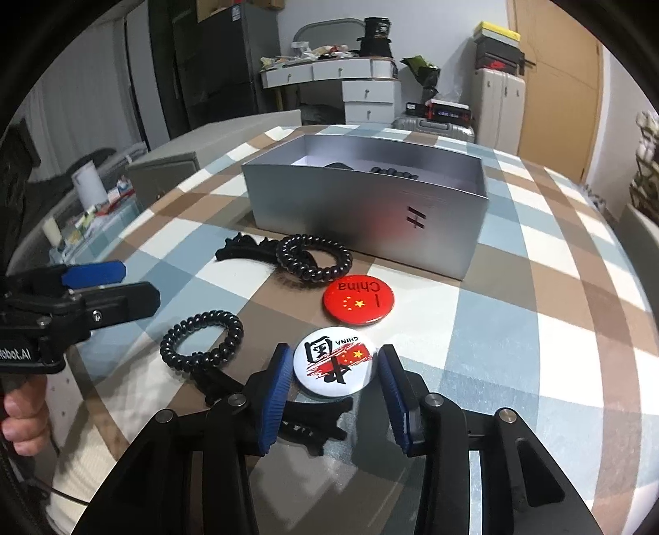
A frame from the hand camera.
Question: Determine whether the red round badge located at (358, 299) is narrower than 7.7 centimetres. (Y/N)
Answer: Y

Question: How far off is the grey box located at (426, 222) from whoever took this picture, in cm?
Answer: 14.6 centimetres

Question: The white round badge located at (335, 359) is how far from the camera, in cm?
Answer: 12.1 centimetres

